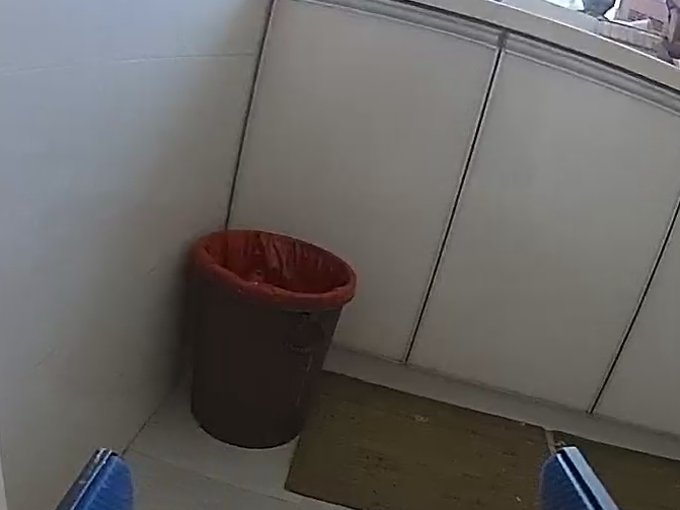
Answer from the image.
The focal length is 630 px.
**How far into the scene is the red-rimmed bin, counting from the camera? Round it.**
~89 cm

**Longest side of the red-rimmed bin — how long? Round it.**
~37 cm

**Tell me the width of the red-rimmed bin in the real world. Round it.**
~22 cm

